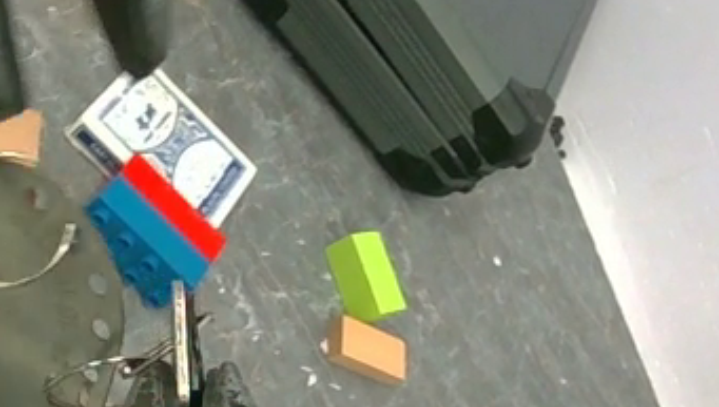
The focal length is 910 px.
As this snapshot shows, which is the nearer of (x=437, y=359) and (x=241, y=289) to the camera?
(x=241, y=289)

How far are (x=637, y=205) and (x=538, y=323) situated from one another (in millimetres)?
182

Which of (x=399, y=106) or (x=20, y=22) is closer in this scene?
(x=20, y=22)

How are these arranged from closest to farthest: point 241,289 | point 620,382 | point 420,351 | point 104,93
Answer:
point 104,93, point 241,289, point 420,351, point 620,382

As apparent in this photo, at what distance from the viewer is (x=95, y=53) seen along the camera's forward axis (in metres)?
0.48

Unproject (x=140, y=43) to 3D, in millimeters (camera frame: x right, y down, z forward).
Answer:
(-31, -22, 125)

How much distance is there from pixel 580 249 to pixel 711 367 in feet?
0.45

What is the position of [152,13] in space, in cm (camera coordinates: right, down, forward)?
(-2.8, -2.6, 12.4)

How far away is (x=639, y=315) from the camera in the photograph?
0.79 m

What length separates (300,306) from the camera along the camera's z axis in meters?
0.52

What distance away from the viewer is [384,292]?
53.5 cm

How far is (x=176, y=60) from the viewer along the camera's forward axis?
527mm

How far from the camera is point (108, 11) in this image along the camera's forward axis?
0.413ft

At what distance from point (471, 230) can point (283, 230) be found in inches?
7.29

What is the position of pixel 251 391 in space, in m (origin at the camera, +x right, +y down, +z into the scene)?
(-0.056, 0.097, 0.465)

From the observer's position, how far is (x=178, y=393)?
12.4 cm

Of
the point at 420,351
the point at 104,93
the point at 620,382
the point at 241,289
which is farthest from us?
the point at 620,382

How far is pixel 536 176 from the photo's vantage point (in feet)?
2.54

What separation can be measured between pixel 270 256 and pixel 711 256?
414 millimetres

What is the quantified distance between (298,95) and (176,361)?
47.2cm

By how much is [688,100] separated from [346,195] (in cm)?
34.0

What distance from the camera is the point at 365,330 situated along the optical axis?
527 mm
